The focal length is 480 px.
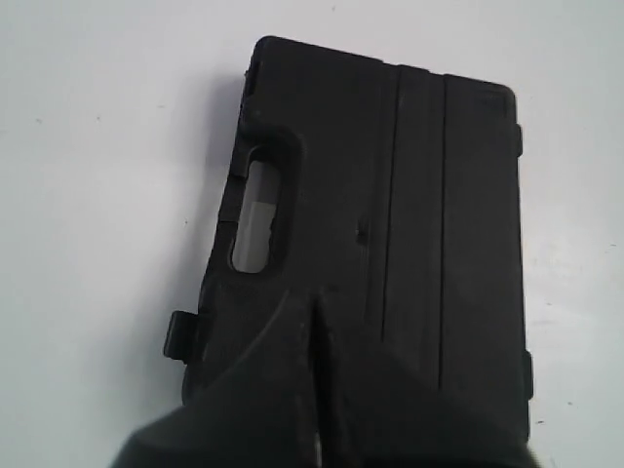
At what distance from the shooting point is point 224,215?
1.083 feet

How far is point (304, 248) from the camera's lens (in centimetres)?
30.8

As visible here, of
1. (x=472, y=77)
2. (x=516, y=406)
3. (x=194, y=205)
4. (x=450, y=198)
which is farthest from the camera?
(x=472, y=77)

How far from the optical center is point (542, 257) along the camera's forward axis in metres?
0.403

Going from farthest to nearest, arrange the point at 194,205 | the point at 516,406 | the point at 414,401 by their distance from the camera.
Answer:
the point at 194,205 > the point at 516,406 > the point at 414,401

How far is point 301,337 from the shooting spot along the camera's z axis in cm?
9.0

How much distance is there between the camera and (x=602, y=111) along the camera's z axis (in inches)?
18.28

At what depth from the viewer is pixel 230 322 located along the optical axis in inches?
10.97

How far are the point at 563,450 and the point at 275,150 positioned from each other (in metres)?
0.304

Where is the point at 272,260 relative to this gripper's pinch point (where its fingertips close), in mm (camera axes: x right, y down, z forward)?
(-26, -1, 186)

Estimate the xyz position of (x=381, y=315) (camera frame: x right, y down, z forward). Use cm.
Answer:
(4.5, 6.5, 30.2)

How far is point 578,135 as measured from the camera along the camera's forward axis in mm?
451

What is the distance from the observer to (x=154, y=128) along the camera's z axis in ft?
1.261

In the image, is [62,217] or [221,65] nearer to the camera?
[62,217]

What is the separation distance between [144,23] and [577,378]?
0.454 m

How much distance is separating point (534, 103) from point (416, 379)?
44.5 centimetres

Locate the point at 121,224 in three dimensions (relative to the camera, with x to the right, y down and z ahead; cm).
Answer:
(-13.9, 0.9, 35.5)

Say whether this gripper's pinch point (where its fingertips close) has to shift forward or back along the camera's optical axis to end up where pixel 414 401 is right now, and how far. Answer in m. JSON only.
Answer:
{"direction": "back", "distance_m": 0.052}

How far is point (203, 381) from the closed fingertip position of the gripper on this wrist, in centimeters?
16.8

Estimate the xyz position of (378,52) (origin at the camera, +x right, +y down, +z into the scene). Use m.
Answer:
(0.063, -0.148, 0.445)

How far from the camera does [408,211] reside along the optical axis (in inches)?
13.04

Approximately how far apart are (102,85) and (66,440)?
0.260 m

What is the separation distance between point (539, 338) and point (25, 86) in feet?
1.467

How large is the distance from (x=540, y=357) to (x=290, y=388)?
1.191 feet

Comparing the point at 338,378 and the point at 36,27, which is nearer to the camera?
the point at 338,378

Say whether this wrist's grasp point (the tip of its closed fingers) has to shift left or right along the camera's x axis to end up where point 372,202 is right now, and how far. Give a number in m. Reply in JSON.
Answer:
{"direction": "right", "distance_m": 0.041}

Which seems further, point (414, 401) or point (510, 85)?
point (510, 85)
